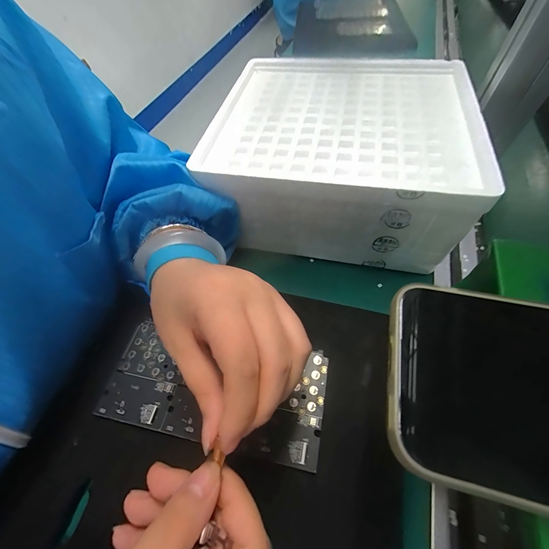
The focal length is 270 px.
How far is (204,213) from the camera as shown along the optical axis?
8.72 inches

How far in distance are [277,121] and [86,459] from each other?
0.316m

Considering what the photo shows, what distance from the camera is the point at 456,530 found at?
6.44 inches

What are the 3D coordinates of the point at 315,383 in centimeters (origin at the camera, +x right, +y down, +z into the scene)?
(3.1, 8.2, 20.2)

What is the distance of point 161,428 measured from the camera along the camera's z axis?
19.4 cm

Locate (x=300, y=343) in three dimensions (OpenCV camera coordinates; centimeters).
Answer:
(1.4, 3.5, 13.9)

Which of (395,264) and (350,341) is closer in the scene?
(350,341)

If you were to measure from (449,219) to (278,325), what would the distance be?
0.483ft

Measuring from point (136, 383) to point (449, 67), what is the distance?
400 millimetres

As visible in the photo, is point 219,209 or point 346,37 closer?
point 219,209

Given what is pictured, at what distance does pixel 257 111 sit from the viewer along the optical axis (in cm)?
26.1

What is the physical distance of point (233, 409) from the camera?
120 mm

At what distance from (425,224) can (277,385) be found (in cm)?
16.0

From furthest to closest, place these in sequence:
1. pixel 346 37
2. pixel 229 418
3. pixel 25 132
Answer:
pixel 346 37 > pixel 25 132 > pixel 229 418

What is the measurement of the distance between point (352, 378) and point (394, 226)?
12.2cm

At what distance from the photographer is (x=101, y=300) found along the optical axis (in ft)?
0.714

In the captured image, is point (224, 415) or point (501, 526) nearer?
point (224, 415)

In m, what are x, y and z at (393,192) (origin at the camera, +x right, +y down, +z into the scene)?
(0.080, -0.056, 0.182)

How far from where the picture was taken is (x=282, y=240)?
10.24 inches

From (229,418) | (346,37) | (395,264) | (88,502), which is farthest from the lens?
(346,37)

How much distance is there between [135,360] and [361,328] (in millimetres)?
190

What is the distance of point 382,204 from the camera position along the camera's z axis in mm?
192

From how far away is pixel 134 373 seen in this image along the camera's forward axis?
21.7 cm
